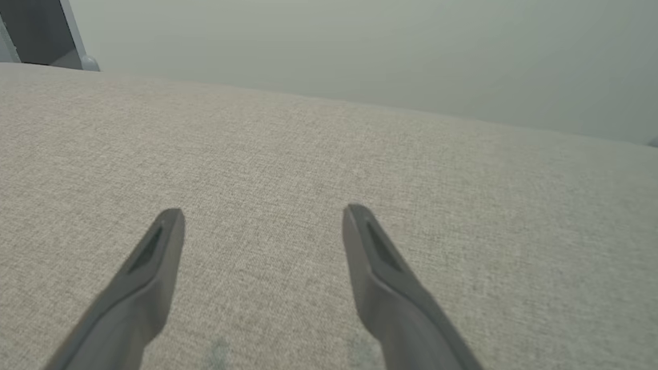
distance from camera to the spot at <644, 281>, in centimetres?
Maybe 17.4 centimetres.
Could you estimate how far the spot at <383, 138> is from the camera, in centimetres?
The depth is 25.2 centimetres.
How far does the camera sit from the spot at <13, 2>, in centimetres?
I'd estimate 87.7 centimetres.
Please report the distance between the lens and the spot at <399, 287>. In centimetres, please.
About 8.3 centimetres.
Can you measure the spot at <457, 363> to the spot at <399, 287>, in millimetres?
Best guess: 17 millimetres.
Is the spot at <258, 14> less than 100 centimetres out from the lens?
Yes.
